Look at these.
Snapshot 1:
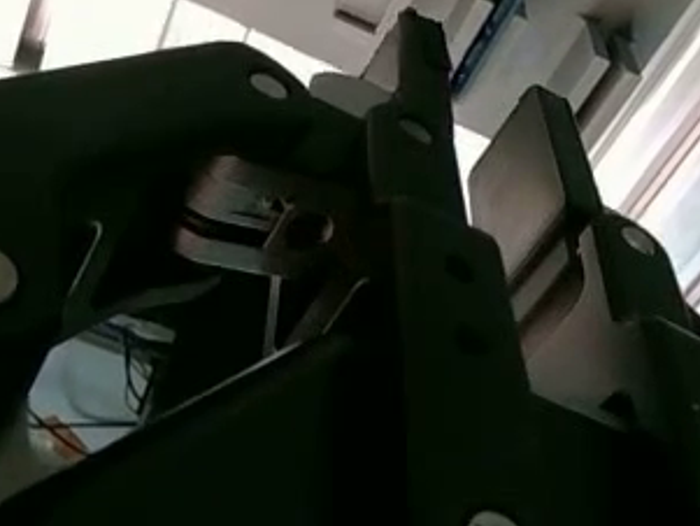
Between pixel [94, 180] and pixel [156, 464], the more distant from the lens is pixel [94, 180].
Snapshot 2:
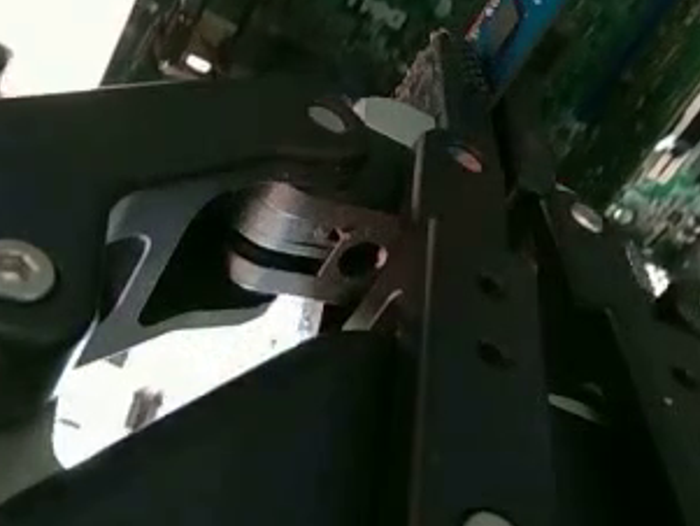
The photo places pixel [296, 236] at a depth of 115 millimetres.
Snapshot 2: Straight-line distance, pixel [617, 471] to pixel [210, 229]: 54 millimetres.
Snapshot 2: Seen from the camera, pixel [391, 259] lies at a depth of 108 millimetres.
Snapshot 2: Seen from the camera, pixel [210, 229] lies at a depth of 113 millimetres.
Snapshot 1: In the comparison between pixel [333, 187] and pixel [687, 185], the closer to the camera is pixel [333, 187].
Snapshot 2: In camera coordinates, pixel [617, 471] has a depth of 91 millimetres.
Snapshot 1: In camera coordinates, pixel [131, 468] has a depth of 70 millimetres.
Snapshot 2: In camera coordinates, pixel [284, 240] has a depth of 115 millimetres.
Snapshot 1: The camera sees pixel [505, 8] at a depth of 238 millimetres.
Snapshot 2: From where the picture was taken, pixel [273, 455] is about 76 millimetres away.
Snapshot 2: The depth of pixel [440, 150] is 124 millimetres.
